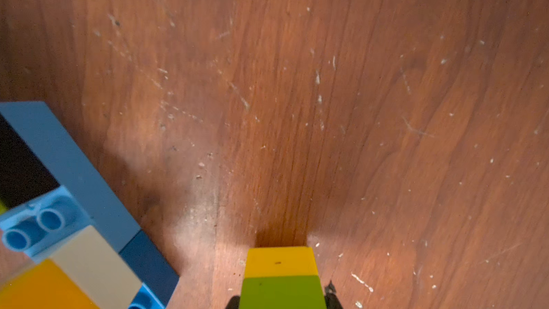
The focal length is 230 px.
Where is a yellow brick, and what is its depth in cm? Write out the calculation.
Location: (270, 262)
Edge pixels: (246, 263), (314, 260)
Span in pixels = sqrt((314 - 246)^2 + (263 - 260)^2) = 68 px
True span ≈ 3.0 cm
Distance from the camera = focal length * true span / span in pixels = 230 * 3.0 / 68 = 10.1 cm
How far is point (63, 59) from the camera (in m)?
0.089
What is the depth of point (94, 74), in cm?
9.1
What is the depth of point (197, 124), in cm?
10.0
